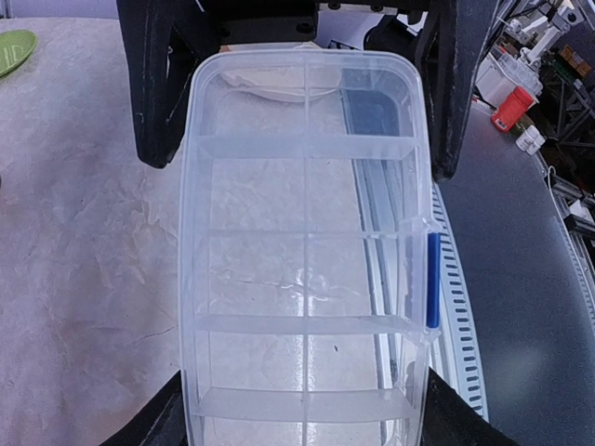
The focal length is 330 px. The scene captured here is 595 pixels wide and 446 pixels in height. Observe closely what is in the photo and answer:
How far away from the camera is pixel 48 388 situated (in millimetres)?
169

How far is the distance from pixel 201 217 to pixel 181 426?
0.054m

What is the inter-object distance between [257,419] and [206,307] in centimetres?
3.2

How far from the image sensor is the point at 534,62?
914 mm

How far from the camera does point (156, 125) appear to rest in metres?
0.099

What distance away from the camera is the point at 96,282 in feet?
0.743

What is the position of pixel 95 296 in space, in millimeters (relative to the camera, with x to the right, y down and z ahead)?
(-159, 57, 220)

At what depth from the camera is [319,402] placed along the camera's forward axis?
75mm

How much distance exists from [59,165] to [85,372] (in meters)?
0.202

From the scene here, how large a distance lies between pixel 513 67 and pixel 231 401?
0.877 meters

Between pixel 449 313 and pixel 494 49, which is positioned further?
pixel 494 49

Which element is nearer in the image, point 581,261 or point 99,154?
point 99,154

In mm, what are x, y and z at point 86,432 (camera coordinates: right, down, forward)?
(-149, 147, 165)

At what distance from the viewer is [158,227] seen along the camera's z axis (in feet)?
0.887

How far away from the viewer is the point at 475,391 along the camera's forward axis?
0.272m

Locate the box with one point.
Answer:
(307, 270)

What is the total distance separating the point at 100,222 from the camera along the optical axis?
0.253 metres
